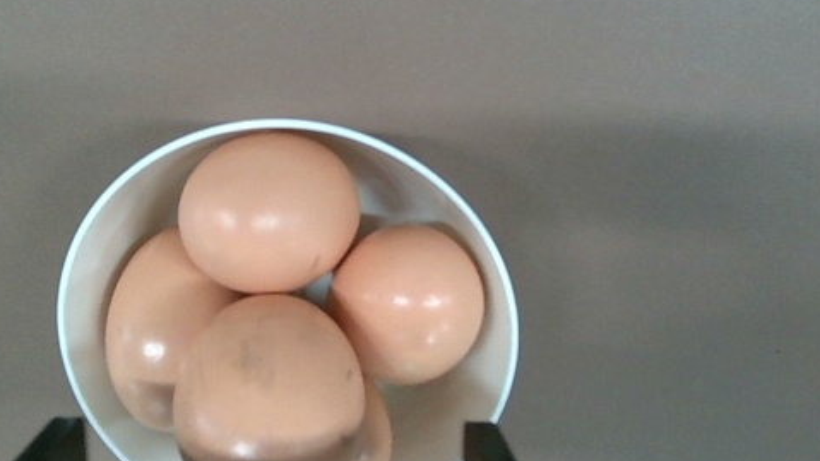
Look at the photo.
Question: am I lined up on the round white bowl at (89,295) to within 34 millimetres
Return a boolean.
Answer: false

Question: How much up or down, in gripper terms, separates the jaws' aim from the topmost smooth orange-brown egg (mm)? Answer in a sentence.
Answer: In the gripper's frame, the topmost smooth orange-brown egg sits relative to its pointing line, up or down, at 58 millimetres up.

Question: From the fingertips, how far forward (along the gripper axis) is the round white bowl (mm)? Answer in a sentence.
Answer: To be level with the round white bowl, the gripper must still advance 11 millimetres.

